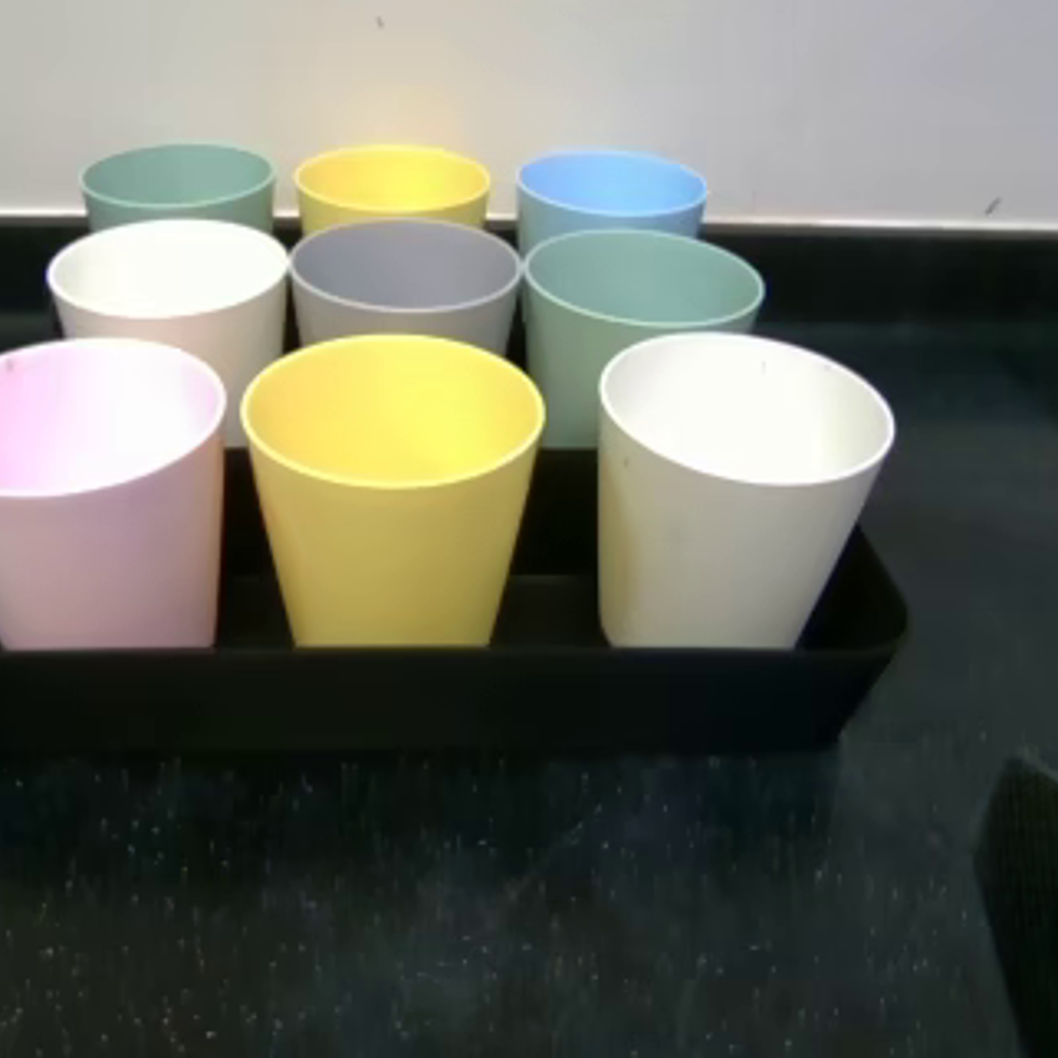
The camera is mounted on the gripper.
Prompt: In camera terms, the target is the tray seen at x=563, y=694: what left/right, up/down and forward/back move should the pink cup seen at x=67, y=451 make to get there?
Response: Right 12.9 cm, down 6.1 cm, back 1.7 cm

Prompt: in the frame, does the tray seen at x=563, y=694 sit left or right of the white cup seen at x=747, y=435?
Response: Left

Prompt: To put the white cup seen at x=747, y=435 where the yellow cup seen at x=395, y=418 is, should it go right or left in the photo?
Response: Left

